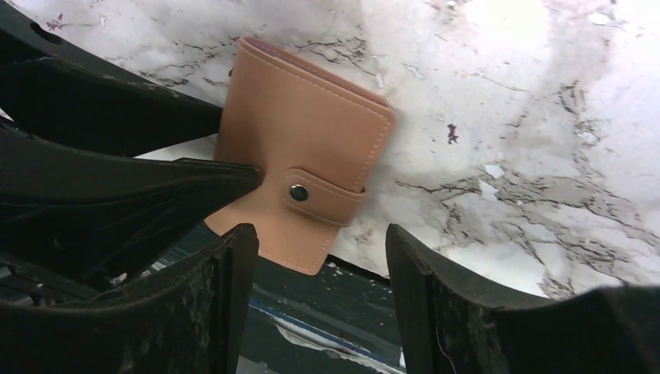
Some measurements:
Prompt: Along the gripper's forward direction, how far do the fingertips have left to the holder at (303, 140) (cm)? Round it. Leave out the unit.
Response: 3

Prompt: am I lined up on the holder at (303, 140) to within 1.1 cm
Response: No

